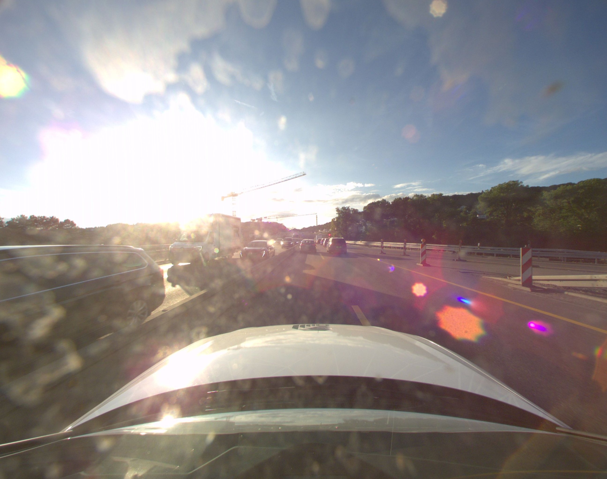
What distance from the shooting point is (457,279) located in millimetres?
7952

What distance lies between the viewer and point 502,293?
231 inches

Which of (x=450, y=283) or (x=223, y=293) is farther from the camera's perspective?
(x=450, y=283)

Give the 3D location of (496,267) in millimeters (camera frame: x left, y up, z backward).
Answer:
(-9763, -1487, -11742)

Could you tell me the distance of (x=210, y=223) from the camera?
49.4ft

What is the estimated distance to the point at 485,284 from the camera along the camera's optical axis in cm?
711

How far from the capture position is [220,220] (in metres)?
15.8

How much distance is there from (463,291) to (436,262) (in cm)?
806

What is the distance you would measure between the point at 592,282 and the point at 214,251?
16.0 m

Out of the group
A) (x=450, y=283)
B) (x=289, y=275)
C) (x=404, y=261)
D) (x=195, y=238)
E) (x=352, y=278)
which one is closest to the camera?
(x=450, y=283)

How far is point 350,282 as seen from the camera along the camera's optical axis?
25.5 ft

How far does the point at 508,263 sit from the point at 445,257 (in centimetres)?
427

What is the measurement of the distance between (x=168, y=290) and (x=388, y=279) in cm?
676

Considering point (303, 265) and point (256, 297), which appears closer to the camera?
point (256, 297)

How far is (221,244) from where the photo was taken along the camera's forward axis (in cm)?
1589

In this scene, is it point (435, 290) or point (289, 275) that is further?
point (289, 275)

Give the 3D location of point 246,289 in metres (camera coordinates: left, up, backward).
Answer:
(1.73, -1.41, -6.36)

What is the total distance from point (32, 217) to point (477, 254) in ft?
398

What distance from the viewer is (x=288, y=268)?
1167cm

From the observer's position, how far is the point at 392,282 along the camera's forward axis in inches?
300

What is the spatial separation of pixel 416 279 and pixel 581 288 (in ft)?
14.0

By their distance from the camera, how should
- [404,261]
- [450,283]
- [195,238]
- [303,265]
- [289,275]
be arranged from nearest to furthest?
[450,283], [289,275], [303,265], [404,261], [195,238]

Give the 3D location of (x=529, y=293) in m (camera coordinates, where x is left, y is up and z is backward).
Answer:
(-5.82, -1.44, -5.97)
